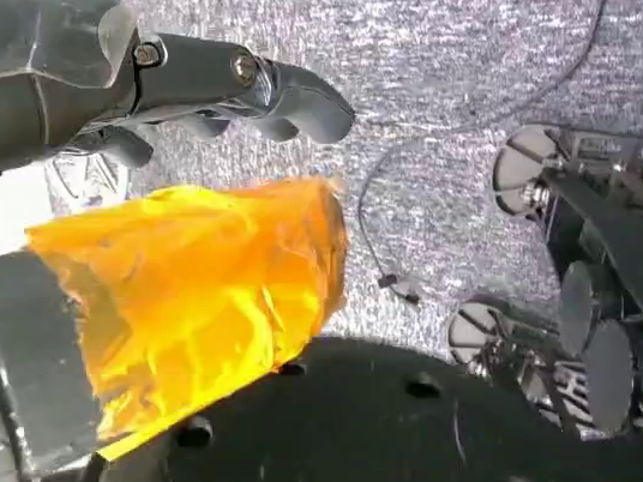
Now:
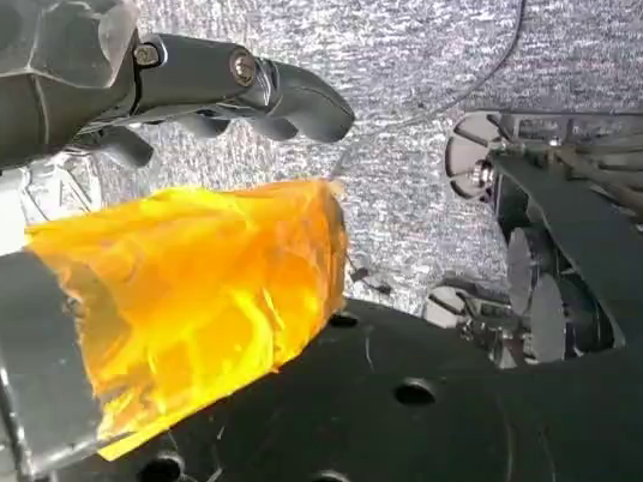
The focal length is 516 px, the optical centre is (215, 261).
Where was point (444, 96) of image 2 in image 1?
[499, 105]
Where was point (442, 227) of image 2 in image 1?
[480, 241]
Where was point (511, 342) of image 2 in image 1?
[544, 369]
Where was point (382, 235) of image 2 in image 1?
[415, 243]
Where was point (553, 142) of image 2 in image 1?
[617, 166]
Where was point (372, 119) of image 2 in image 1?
[418, 122]
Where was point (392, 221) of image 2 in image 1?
[428, 230]
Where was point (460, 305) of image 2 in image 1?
[490, 323]
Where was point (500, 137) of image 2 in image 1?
[557, 154]
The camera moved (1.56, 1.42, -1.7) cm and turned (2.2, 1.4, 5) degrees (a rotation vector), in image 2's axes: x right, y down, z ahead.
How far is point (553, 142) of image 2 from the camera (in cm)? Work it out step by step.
In image 1: (617, 166)
Lens distortion: too large to triangulate
Estimated depth ≈ 43.5 cm
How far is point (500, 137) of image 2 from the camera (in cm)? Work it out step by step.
In image 1: (557, 154)
Lens distortion: small
With the camera's turn undone = (557, 154) rotated by (-2.2, -1.4, -5) degrees = (527, 148)
Shift in x = 527 - 500 = 27 px
Pixels from centre = 527 - 215 = 312 px
Depth = (focal length × move right - pixels from centre × move ahead) / shift = (516 × 1.56 - 312 × (-1.7)) / 27 = (804.96 - (-530.4)) / 27 = 1335.36 / 27 = 49.5 cm
